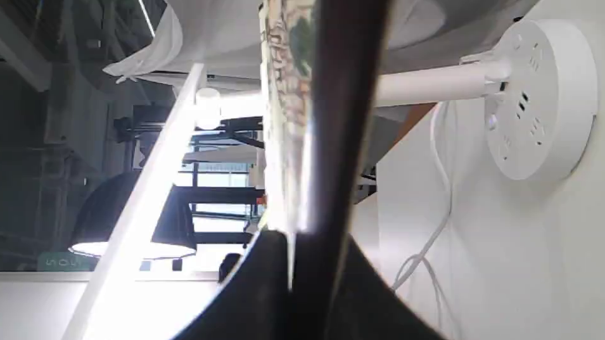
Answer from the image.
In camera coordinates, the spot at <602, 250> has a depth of 45.0 centimeters.
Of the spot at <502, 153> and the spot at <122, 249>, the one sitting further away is the spot at <502, 153>.
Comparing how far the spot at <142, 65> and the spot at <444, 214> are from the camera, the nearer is the spot at <444, 214>.
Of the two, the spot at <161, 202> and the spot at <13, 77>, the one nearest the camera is the spot at <161, 202>.
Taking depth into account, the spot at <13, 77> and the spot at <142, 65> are 258.9 centimeters apart.
